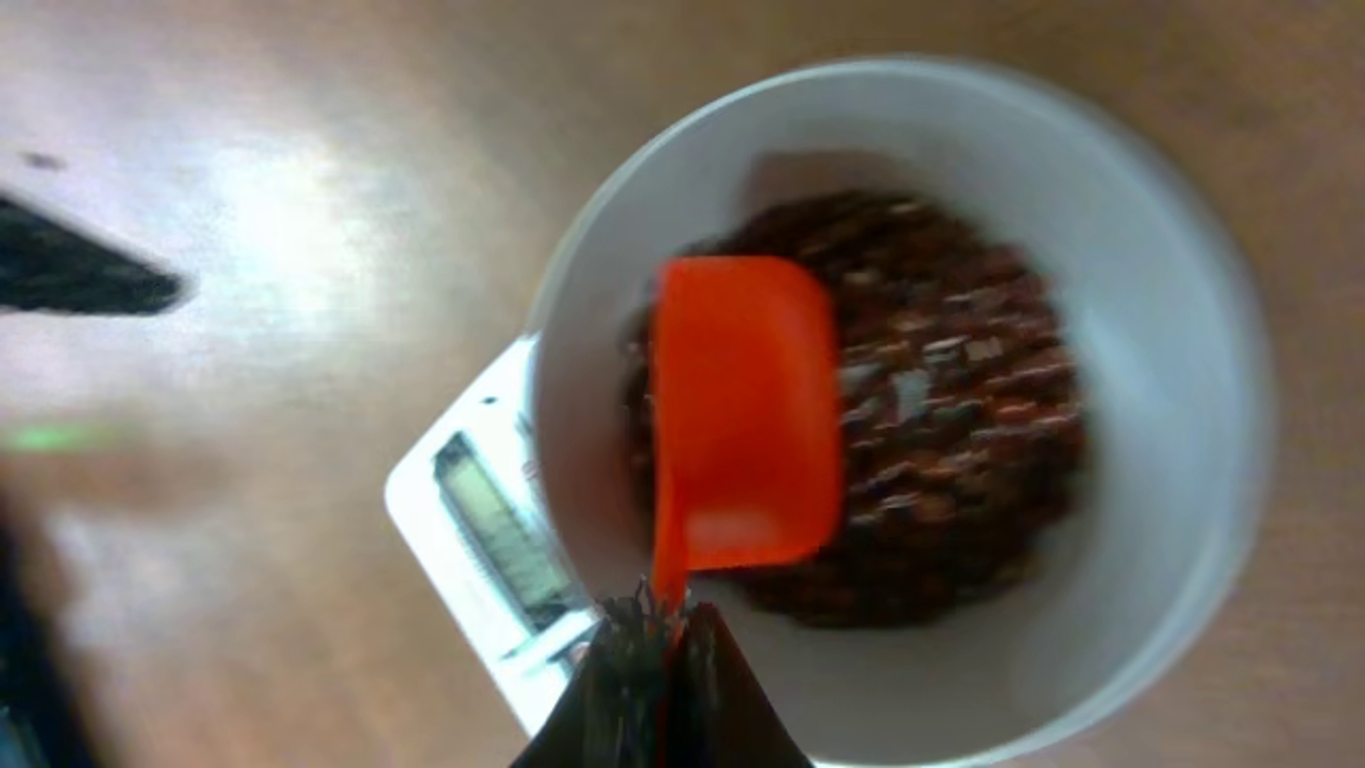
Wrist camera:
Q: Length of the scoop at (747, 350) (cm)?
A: about 5.6 centimeters
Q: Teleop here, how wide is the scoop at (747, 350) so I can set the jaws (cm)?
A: about 3.4 centimeters
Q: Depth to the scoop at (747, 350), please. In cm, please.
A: about 12.4 centimeters
